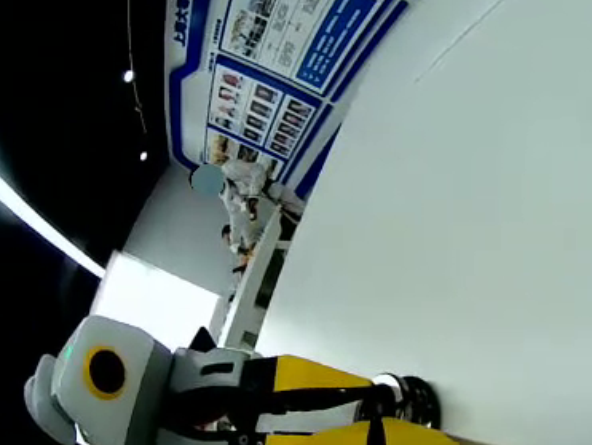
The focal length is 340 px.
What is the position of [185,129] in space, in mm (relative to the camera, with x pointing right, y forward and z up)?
(-1322, 3731, 1084)

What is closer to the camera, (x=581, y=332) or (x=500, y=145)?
(x=581, y=332)

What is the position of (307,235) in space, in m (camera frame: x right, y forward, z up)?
(0.020, 0.616, -0.023)

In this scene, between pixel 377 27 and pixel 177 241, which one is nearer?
pixel 377 27

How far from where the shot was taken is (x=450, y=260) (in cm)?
15.5

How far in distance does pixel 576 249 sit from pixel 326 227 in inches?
16.09

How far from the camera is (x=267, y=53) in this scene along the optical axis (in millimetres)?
2490

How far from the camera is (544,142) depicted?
0.119 meters

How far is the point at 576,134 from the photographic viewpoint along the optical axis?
0.329 ft

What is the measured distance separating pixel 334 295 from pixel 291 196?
2.113 metres

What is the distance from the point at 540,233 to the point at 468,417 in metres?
0.076

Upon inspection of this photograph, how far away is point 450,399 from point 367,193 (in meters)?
0.271

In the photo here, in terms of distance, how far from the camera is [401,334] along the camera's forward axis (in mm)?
169

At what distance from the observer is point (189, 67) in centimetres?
285.5

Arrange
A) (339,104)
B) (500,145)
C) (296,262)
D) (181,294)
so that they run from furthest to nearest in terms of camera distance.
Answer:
(181,294) > (339,104) > (296,262) > (500,145)

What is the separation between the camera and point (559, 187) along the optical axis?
0.101 m

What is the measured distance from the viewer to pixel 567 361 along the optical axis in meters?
0.068

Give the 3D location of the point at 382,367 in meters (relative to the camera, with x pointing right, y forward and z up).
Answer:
(0.046, 0.172, -0.081)

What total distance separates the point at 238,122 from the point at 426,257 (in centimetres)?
341.3

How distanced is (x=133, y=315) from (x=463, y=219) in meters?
4.305

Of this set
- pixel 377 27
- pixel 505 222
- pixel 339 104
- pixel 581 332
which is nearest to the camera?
pixel 581 332

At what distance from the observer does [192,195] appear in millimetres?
4438

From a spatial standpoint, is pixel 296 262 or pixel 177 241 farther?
pixel 177 241
